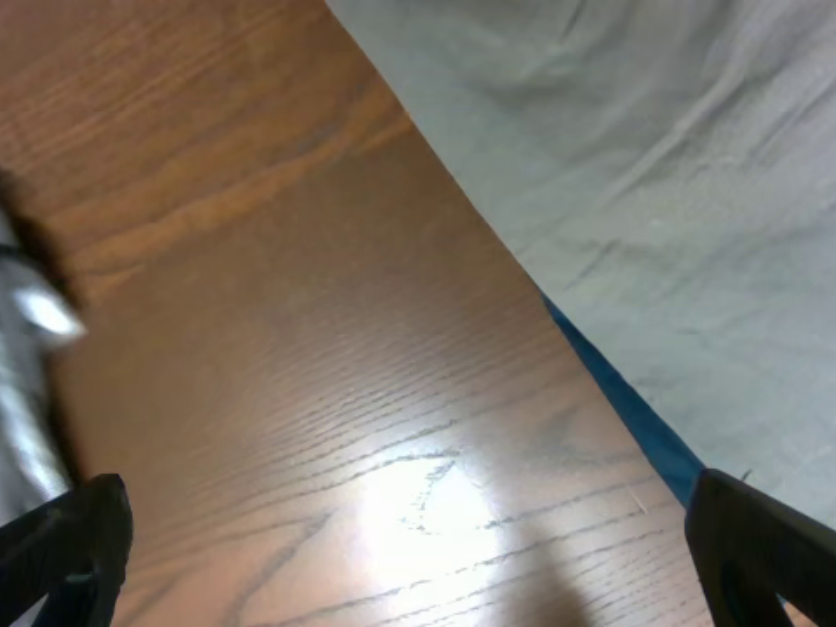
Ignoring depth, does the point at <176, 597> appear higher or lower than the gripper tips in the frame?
Lower
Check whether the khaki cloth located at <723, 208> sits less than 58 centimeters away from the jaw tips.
Yes
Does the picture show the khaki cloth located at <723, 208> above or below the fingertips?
Above
